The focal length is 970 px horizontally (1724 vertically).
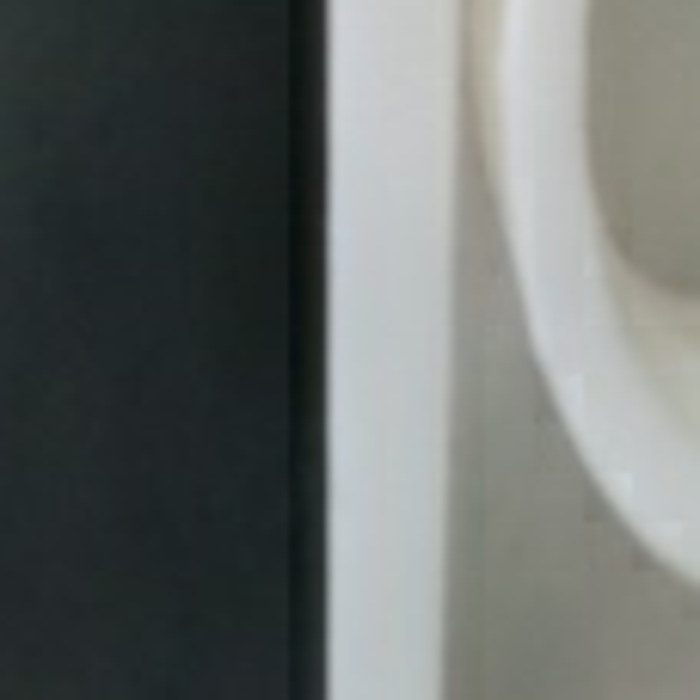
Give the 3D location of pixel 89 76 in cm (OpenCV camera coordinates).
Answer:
(-2.7, -1.6, 10.1)

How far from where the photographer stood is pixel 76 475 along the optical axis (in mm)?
108

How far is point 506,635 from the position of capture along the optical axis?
12.2cm

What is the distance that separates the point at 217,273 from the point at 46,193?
0.064ft

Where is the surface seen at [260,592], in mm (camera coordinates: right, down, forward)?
(-10, 15, 108)

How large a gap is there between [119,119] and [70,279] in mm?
12

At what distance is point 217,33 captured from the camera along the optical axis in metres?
0.10

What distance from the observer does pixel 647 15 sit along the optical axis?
11.0cm

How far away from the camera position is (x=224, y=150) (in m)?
0.10

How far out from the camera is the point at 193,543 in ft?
0.35

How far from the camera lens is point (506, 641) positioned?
12.2 centimetres

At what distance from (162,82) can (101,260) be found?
13 millimetres

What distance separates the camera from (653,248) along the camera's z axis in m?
0.11

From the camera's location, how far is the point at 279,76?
9.9 centimetres

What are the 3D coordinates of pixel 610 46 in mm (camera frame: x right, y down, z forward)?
(29, -19, 111)
